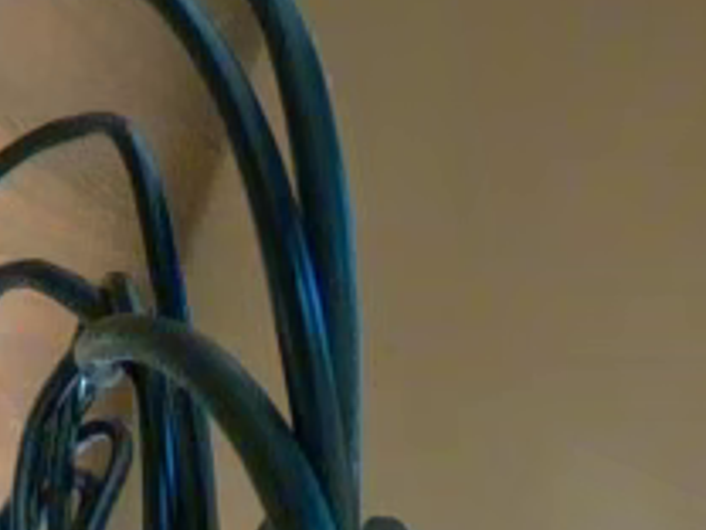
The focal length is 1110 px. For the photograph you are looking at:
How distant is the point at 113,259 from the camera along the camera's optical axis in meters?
0.81

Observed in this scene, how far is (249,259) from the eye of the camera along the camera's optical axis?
3.105ft

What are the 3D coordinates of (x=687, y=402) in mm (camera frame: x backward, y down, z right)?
(-872, 106, 261)

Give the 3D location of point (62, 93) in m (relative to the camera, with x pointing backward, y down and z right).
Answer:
(-0.662, -0.104, -0.176)

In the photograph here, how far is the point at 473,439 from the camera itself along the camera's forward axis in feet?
2.93

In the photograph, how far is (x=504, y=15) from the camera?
95.3cm

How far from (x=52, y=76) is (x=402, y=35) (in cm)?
39.8

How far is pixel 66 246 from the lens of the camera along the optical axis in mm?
727

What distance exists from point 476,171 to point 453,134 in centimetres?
3.9

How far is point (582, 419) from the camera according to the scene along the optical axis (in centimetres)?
88.3

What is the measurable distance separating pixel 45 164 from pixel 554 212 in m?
0.43

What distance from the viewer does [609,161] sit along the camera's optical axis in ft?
3.00

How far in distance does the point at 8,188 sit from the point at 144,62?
0.17m

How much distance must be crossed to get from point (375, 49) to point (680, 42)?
261 millimetres

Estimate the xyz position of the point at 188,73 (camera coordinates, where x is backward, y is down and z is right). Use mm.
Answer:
(-834, -147, -126)

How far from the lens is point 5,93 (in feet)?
1.97

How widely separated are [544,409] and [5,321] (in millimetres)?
431

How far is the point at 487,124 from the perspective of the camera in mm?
937

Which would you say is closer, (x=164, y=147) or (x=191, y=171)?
(x=164, y=147)

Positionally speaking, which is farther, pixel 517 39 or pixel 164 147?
pixel 517 39
